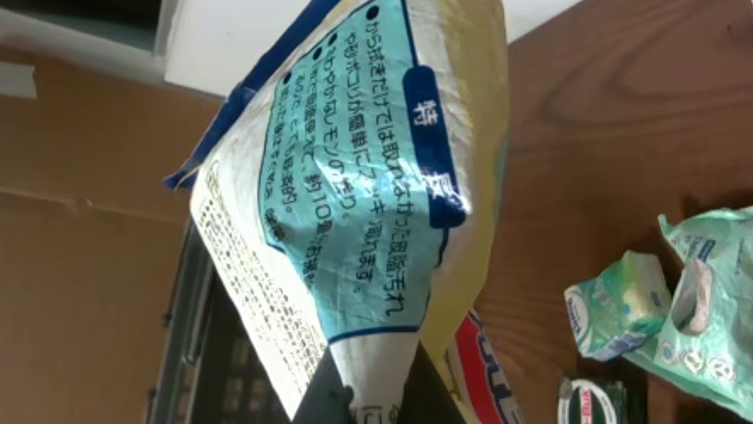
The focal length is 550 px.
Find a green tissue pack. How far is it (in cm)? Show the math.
Position in the image: (615, 305)
Endpoints: (572, 329), (665, 282)
Apparent span = sqrt((665 - 572)^2 + (329 - 282)^2) = 104 px
Real span: about 7.2 cm
Depth = focal length * real span / apparent span = 550 * 7.2 / 104 = 38.1 cm
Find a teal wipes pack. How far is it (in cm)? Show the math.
Position in the image: (711, 349)
Endpoints: (698, 393), (715, 212)
Apparent span = sqrt((715 - 698)^2 + (393 - 212)^2) = 182 px
Real span: about 10.8 cm
Depth = focal length * real span / apparent span = 550 * 10.8 / 182 = 32.6 cm
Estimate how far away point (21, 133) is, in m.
0.787
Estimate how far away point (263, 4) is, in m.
0.623
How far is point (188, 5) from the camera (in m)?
0.654
